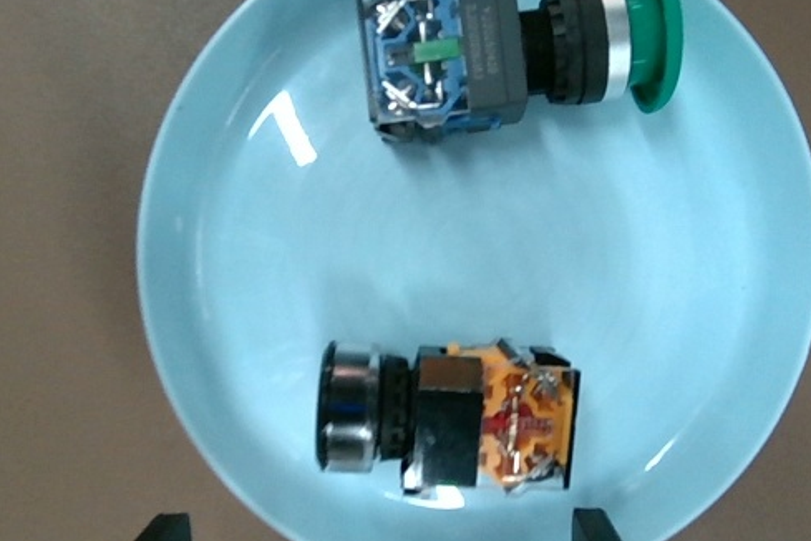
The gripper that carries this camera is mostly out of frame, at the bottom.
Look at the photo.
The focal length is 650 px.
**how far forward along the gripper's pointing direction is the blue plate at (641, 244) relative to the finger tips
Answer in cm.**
3 cm

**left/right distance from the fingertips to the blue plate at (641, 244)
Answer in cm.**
7 cm right

